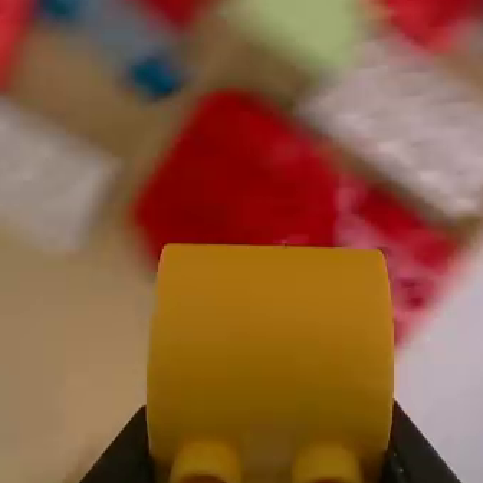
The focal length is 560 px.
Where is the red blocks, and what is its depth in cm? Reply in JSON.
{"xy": [237, 183], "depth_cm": 17.2}
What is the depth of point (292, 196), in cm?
17.2
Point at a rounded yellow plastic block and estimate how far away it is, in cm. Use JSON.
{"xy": [272, 347], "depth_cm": 7.6}
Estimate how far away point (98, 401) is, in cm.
20.7
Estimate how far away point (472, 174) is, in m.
0.173
